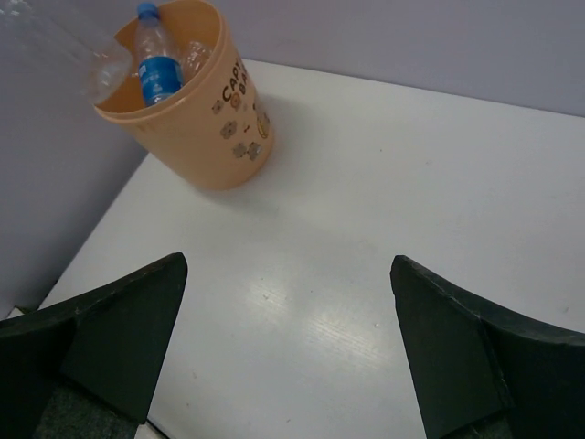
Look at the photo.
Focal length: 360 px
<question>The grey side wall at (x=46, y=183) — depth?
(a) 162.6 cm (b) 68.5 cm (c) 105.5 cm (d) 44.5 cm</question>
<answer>(b)</answer>
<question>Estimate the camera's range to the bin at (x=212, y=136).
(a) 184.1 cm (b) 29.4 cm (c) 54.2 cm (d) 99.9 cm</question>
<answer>(c)</answer>
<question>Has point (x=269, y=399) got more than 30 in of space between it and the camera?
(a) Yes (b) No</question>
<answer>(b)</answer>
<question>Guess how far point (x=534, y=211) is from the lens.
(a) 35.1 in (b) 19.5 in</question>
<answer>(b)</answer>
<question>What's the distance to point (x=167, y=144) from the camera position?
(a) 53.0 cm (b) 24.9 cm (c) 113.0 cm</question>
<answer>(a)</answer>
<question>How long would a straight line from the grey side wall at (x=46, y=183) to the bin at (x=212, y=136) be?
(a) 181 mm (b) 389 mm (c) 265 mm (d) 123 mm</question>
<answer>(b)</answer>
